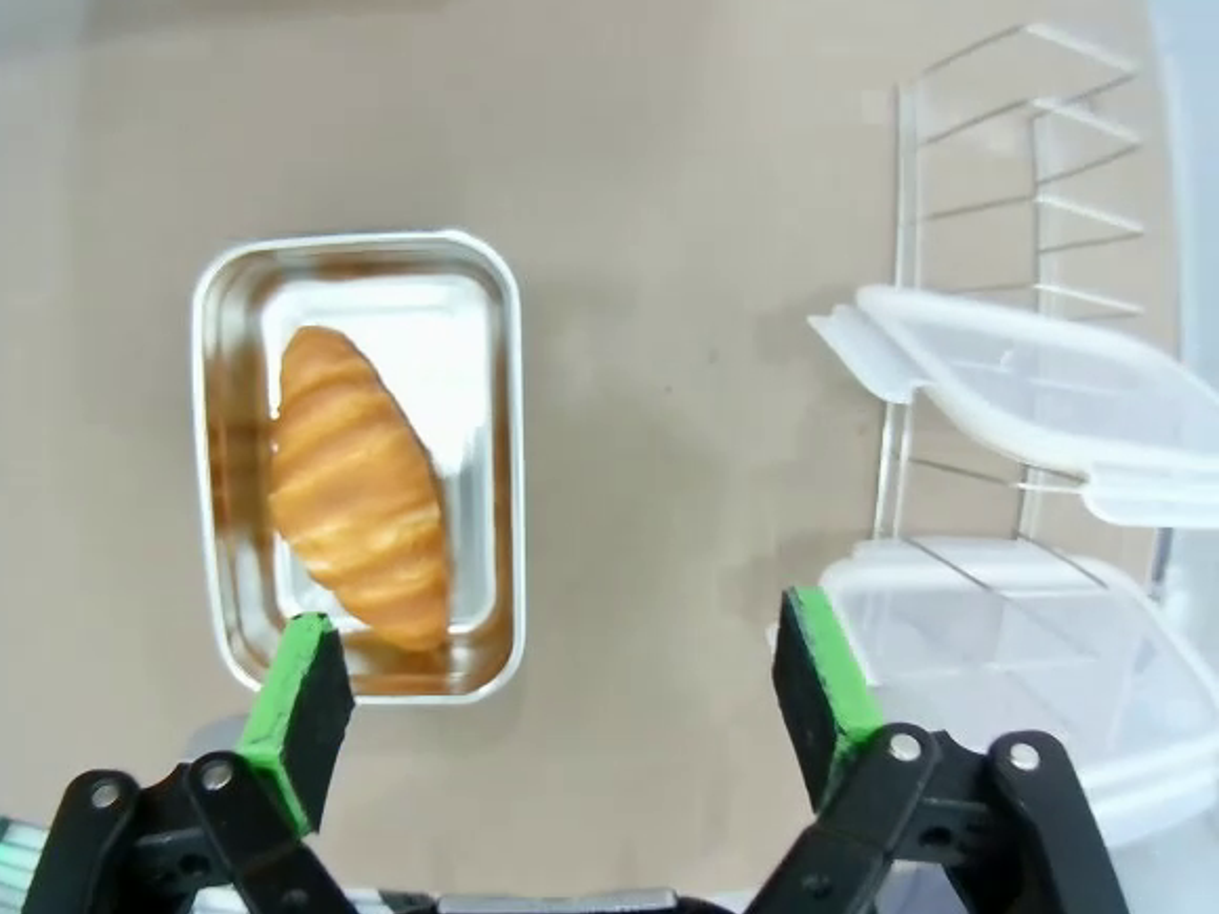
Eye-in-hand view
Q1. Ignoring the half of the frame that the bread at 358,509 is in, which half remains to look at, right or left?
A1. right

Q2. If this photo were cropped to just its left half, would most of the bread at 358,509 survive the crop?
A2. yes

